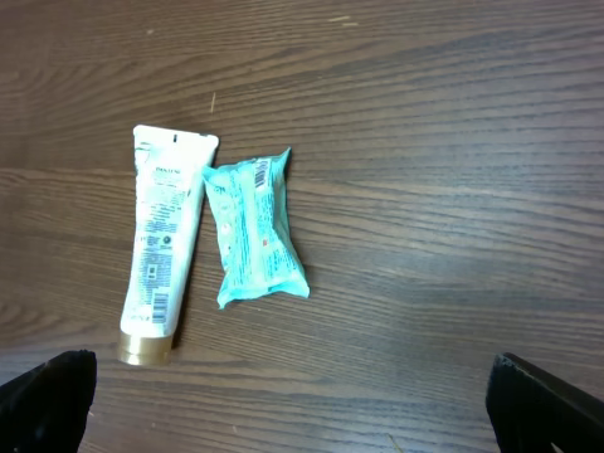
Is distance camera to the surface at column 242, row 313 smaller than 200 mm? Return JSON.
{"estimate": false}

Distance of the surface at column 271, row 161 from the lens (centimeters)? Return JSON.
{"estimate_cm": 34.7}

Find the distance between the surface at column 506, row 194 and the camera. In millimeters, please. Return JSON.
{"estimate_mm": 304}

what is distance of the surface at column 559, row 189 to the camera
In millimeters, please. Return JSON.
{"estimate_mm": 293}

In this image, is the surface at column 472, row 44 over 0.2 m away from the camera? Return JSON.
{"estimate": true}

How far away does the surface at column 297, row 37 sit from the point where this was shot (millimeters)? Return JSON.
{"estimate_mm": 369}

